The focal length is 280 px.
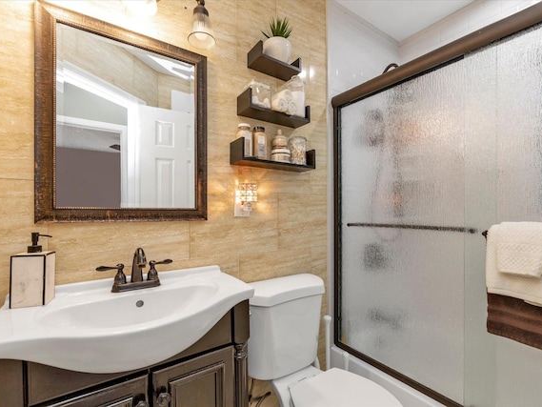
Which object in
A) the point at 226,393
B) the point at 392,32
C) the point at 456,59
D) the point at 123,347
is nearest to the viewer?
the point at 123,347

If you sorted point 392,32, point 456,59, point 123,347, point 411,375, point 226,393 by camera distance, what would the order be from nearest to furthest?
point 123,347 → point 226,393 → point 456,59 → point 411,375 → point 392,32

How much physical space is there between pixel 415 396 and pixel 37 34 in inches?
87.9

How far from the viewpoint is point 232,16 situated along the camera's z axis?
4.71 ft

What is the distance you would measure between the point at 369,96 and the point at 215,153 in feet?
3.15

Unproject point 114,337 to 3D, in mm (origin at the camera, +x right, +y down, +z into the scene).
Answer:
(-381, 329, 697)

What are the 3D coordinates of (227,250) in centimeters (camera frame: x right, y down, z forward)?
(-22, 23, 140)

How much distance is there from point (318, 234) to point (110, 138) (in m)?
1.21

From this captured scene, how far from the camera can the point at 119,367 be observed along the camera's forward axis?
29.4 inches

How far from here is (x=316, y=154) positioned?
5.70ft

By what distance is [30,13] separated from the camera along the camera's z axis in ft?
3.35

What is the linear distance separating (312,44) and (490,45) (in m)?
0.96

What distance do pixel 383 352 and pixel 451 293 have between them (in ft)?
1.84

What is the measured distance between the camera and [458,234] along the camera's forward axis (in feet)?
4.01

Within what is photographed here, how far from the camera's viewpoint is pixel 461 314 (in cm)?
123

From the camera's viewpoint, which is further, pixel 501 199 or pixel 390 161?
pixel 390 161

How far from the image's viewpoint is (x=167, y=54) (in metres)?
1.26

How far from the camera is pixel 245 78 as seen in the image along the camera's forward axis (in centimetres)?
147

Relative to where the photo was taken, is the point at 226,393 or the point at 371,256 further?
the point at 371,256

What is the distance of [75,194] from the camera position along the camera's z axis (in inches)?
42.3

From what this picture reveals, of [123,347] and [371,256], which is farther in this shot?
[371,256]

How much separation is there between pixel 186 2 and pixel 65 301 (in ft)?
4.38

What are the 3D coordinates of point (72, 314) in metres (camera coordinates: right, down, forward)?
(-0.63, 0.35, 0.92)
